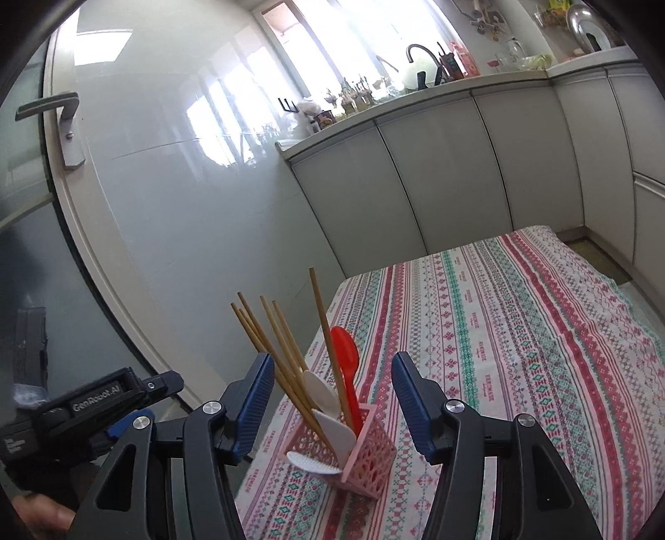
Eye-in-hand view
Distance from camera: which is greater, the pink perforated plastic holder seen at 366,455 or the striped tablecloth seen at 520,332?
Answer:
striped tablecloth
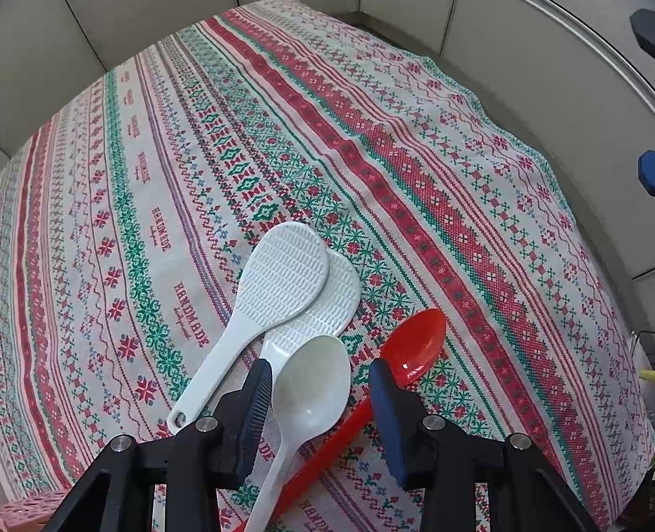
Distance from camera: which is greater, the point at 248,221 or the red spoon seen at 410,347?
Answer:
point at 248,221
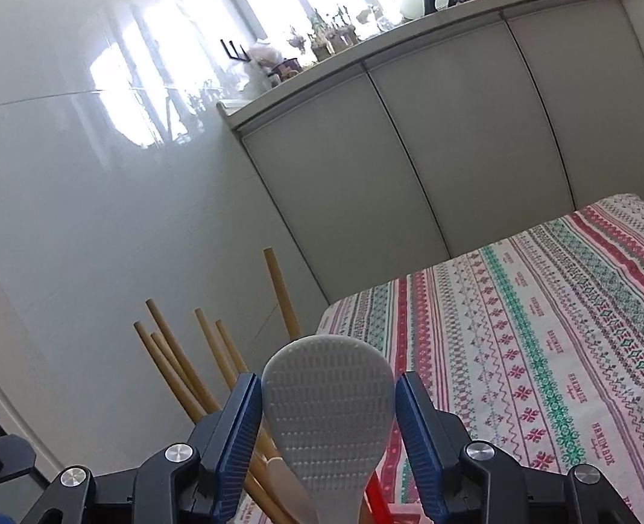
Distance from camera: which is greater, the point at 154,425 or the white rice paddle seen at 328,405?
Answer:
point at 154,425
